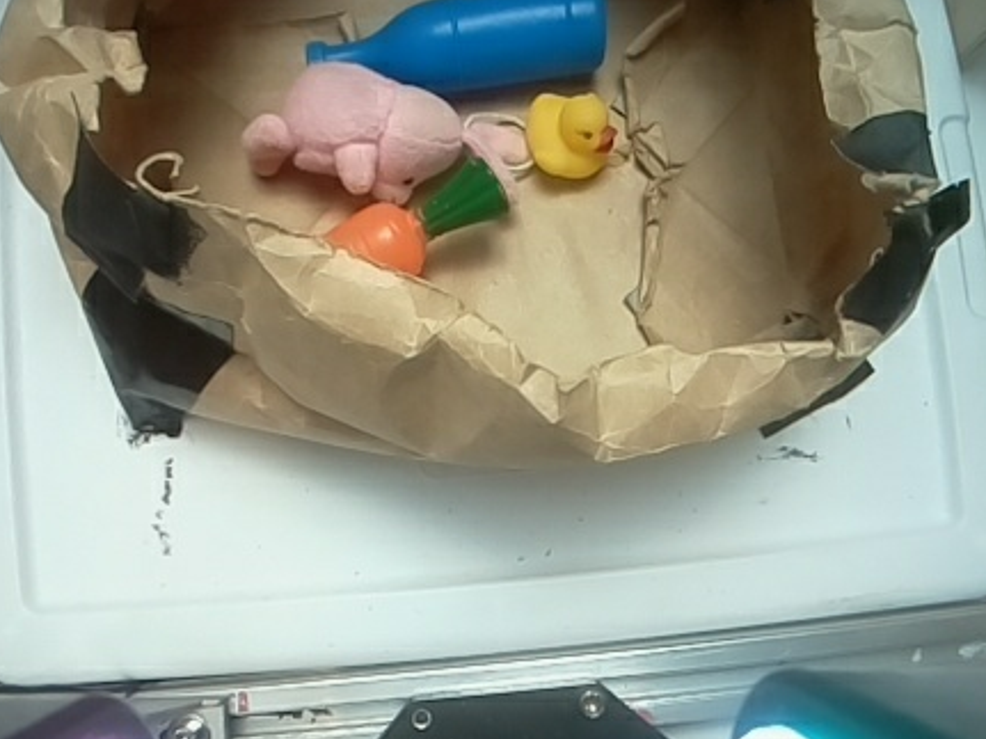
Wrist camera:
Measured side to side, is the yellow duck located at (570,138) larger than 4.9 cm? No.
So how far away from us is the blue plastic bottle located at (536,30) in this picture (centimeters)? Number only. 26.5
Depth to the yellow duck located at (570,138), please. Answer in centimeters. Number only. 27.0
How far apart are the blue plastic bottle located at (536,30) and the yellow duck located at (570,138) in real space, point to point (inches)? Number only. 1.6
